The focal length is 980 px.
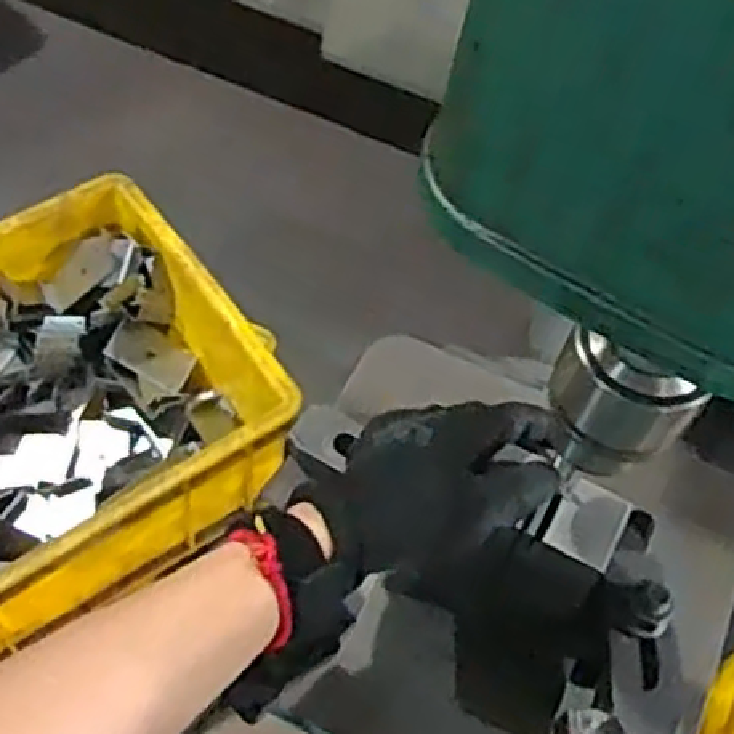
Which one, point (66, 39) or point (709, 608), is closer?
point (709, 608)

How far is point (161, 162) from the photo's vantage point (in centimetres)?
120.9

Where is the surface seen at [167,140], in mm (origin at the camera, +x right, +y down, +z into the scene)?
(-250, -283, 1209)

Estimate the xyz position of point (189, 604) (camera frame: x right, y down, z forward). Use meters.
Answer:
(-0.070, 0.093, 0.380)

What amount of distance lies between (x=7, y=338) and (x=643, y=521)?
1.570 feet

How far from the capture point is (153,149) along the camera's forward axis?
47.41 inches

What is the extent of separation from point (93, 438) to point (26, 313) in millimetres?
107

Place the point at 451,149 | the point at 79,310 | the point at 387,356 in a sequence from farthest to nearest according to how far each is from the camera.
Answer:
the point at 79,310 > the point at 387,356 > the point at 451,149

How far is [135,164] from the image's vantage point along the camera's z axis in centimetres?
119.6

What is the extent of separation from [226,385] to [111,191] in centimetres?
17.3

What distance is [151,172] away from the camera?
120.3 centimetres

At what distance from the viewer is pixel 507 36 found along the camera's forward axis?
21.5cm

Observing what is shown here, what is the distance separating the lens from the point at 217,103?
1.22m

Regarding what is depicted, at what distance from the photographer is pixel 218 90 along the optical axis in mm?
1218

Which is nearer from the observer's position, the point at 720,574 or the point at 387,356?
the point at 720,574

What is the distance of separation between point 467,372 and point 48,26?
766 mm

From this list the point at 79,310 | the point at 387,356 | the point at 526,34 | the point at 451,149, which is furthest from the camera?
the point at 79,310

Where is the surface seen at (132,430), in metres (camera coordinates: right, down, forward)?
(-0.179, 0.048, 0.732)

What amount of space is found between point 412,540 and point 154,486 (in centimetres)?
23.2

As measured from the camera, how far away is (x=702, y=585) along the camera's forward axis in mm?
568

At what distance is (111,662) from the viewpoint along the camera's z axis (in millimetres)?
358
